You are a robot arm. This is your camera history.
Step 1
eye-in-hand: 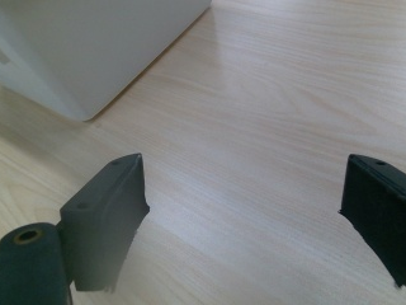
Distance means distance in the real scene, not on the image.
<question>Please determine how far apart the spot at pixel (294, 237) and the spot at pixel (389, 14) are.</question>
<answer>9.8 inches.</answer>
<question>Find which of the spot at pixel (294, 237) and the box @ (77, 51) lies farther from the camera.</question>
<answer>The box @ (77, 51).</answer>
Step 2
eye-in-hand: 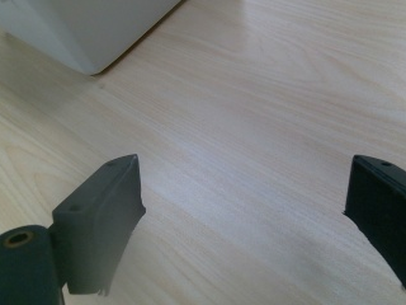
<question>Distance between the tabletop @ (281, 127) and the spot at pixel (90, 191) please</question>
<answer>5.3 inches.</answer>
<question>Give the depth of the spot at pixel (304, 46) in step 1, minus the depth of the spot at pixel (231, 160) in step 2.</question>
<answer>3.3 inches.</answer>
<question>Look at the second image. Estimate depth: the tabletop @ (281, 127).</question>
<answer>7.0 inches.</answer>
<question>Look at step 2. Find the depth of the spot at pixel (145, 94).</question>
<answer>8.4 inches.</answer>
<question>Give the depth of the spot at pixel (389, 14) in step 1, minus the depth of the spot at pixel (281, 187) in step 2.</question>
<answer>4.0 inches.</answer>
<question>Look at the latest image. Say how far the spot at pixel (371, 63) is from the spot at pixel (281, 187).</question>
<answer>4.6 inches.</answer>
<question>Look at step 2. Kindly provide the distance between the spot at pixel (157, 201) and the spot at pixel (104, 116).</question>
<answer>3.3 inches.</answer>
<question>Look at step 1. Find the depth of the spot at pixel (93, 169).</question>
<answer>8.6 inches.</answer>
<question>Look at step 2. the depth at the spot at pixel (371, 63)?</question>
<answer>7.5 inches.</answer>
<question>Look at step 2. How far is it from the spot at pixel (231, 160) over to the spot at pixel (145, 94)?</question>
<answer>3.5 inches.</answer>
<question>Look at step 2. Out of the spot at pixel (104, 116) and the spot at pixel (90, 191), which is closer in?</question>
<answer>The spot at pixel (90, 191).</answer>
